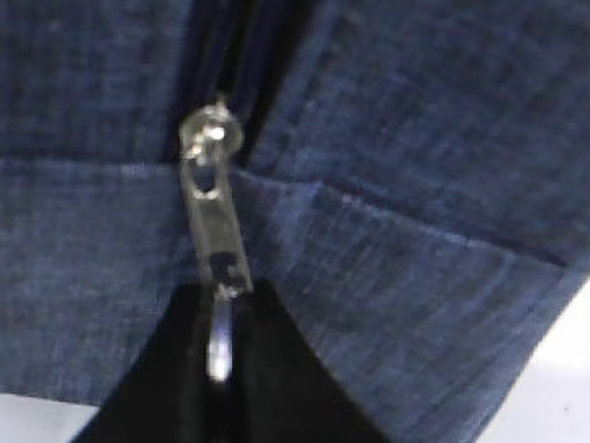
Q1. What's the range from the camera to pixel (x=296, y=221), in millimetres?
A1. 104 millimetres

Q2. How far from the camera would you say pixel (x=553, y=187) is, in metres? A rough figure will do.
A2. 0.09 metres

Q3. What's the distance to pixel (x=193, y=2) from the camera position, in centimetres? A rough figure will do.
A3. 8 centimetres

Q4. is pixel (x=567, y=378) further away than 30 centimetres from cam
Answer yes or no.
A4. no

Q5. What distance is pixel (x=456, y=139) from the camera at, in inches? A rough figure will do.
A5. 4 inches

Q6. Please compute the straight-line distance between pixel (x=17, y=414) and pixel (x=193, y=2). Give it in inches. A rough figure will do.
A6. 5 inches

